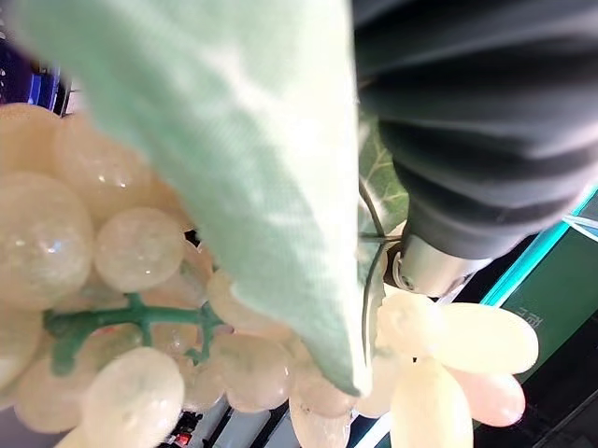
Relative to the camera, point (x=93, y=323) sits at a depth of 3.1 in.
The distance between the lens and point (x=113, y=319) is 3.1 in.
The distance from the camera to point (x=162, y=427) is 2.7 in.
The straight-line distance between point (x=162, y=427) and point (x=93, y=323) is 1.3 in.
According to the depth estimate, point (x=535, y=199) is 2.6 in from the camera.
